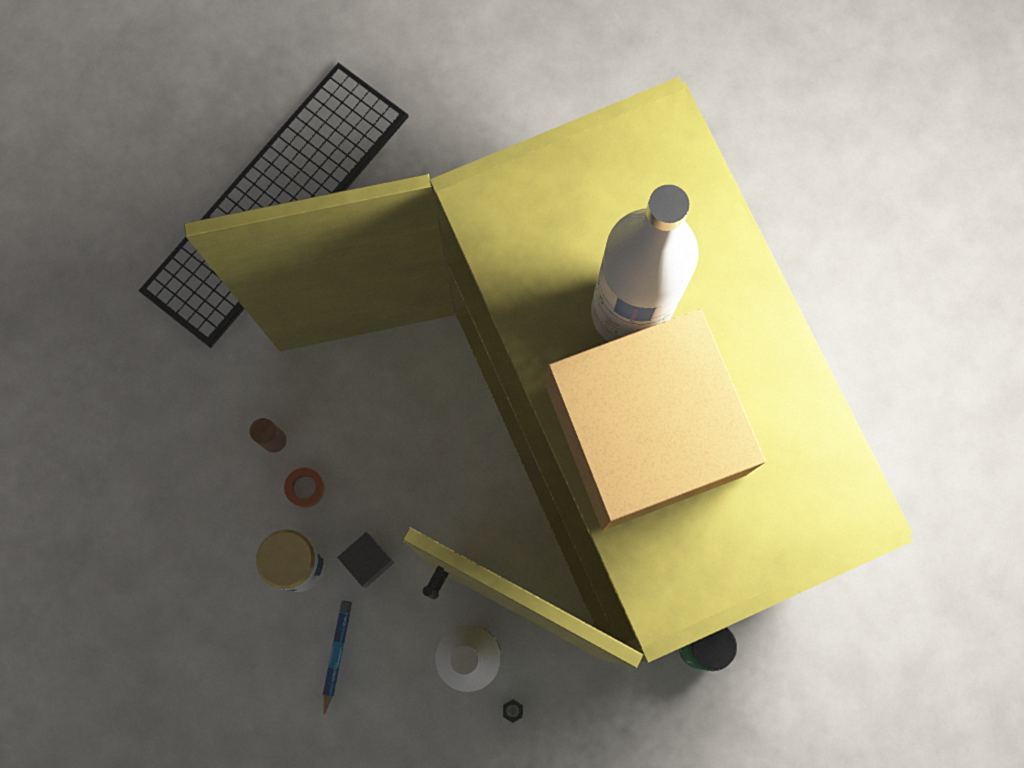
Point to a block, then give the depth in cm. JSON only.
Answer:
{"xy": [365, 560], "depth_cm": 159.5}

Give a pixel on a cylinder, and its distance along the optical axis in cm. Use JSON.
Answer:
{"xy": [268, 435], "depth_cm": 159.7}

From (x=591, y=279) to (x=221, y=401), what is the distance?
692 mm

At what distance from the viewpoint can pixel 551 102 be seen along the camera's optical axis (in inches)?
69.91

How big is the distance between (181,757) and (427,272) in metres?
0.71

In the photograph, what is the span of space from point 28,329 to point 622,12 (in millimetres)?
960

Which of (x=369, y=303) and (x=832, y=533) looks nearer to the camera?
(x=832, y=533)

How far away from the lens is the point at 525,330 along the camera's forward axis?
1190mm

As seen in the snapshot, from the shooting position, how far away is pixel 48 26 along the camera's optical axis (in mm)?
1799

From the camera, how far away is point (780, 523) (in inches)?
45.39

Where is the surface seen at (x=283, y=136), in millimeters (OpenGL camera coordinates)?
(-324, 351, -1747)

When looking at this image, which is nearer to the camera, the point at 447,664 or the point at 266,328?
the point at 447,664

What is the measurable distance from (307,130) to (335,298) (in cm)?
35.4

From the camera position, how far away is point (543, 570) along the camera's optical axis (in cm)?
164.1

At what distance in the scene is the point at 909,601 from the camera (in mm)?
1633

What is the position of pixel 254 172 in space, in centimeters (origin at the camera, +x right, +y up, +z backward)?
(-36.3, 29.8, -173.6)

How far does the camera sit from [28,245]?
68.20 inches

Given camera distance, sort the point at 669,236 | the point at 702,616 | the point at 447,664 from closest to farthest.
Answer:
the point at 669,236 → the point at 702,616 → the point at 447,664

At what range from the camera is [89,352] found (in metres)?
1.70
